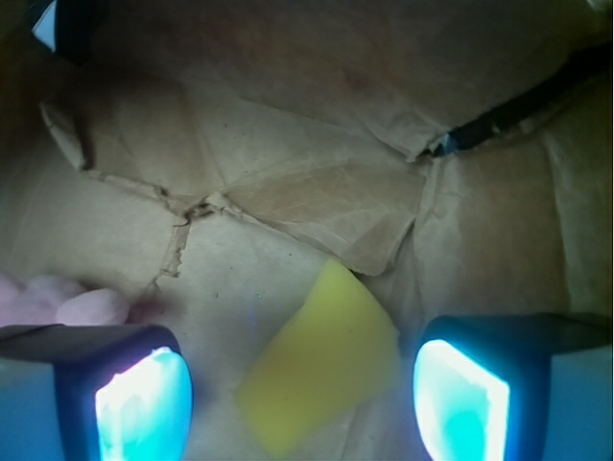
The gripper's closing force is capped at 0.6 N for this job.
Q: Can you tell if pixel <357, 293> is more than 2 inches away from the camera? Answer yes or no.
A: Yes.
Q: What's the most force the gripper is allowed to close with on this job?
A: The closing force is capped at 0.6 N.
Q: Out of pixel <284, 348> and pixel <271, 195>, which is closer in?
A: Pixel <284, 348>.
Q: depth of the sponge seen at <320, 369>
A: Approximately 3.7 inches.
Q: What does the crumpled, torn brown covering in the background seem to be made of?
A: It seems to be made of brown paper.
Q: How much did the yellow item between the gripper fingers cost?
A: The photo can't show what the yellow item cost, so I can't tell.
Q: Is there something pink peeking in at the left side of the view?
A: Yes, there is.
